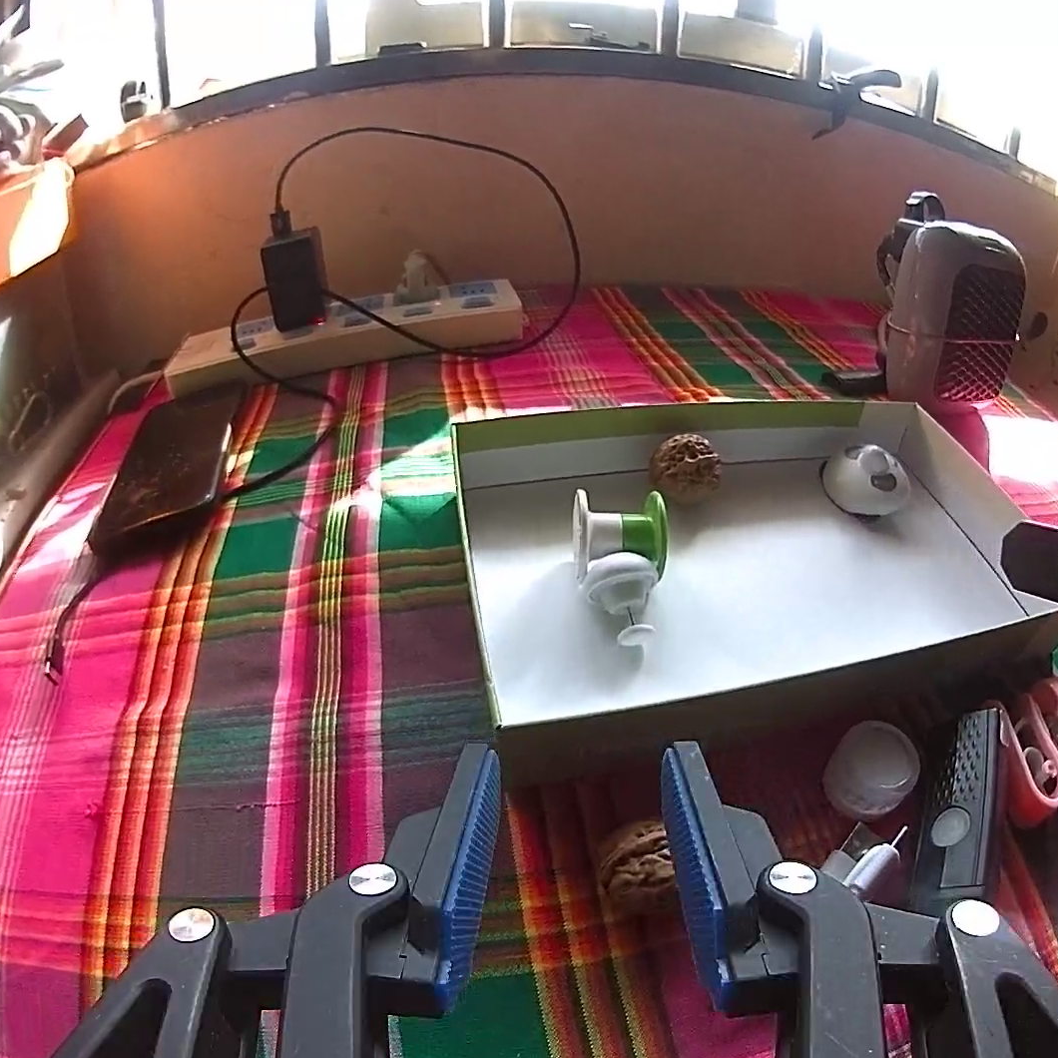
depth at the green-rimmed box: 8.8 inches
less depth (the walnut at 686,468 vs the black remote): the black remote
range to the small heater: 10.8 inches
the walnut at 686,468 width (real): 1.2 inches
